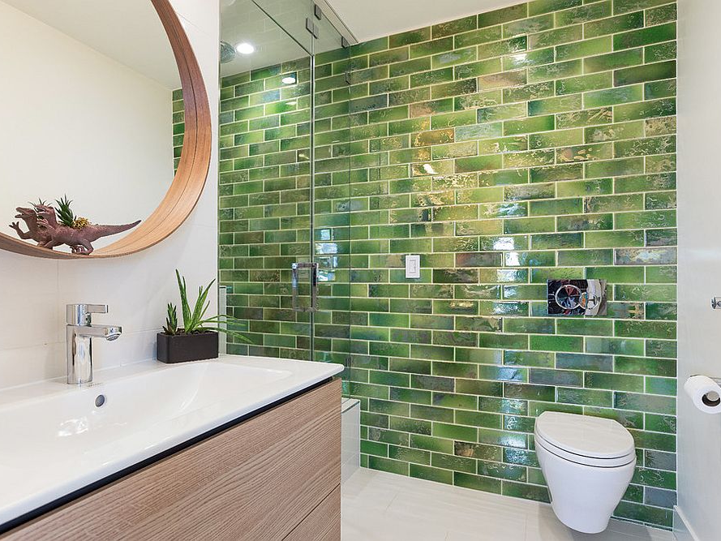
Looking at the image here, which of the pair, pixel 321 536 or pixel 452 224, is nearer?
pixel 321 536

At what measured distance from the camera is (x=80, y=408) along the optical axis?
102 centimetres

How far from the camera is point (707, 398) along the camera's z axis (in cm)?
161

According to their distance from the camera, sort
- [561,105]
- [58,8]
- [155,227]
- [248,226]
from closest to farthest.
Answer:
1. [58,8]
2. [155,227]
3. [248,226]
4. [561,105]

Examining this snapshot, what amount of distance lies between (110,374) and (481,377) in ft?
6.00

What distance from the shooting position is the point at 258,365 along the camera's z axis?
1.37 metres

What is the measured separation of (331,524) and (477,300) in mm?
1447

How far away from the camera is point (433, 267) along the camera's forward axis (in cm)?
255

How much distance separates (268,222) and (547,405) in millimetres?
1646

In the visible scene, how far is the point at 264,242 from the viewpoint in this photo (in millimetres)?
2065

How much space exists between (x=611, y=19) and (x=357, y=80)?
133 centimetres

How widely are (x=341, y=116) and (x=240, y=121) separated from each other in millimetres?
962

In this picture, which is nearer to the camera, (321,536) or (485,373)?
(321,536)

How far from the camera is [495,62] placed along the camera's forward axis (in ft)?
7.97

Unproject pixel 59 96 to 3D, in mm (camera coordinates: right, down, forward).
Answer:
(-756, -436, 1124)

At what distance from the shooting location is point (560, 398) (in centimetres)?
232

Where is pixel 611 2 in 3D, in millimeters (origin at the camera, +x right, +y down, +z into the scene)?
(1197, -1281, 2233)

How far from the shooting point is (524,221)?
2362 millimetres

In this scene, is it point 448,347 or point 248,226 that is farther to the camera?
point 448,347

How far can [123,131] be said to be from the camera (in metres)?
1.31

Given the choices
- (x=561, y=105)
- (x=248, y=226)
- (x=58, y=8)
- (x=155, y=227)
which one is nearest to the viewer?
(x=58, y=8)

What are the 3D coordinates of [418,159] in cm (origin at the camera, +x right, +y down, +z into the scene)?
(32, -62, 258)

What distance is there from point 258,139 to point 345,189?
82cm
